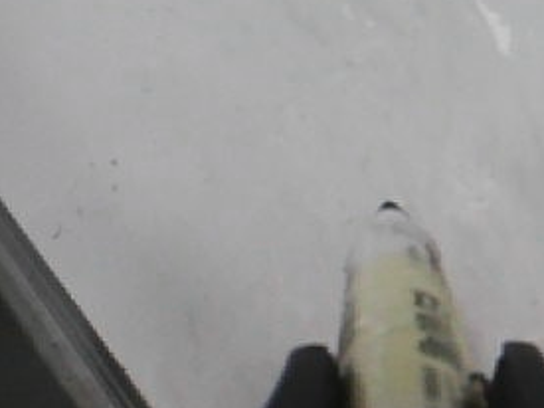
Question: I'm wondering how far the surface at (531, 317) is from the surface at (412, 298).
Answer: 103mm

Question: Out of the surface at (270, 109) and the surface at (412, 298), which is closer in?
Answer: the surface at (412, 298)

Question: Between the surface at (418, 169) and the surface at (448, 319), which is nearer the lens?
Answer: the surface at (448, 319)

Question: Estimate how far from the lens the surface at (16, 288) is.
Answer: 315mm

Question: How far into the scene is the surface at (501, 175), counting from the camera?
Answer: 217mm

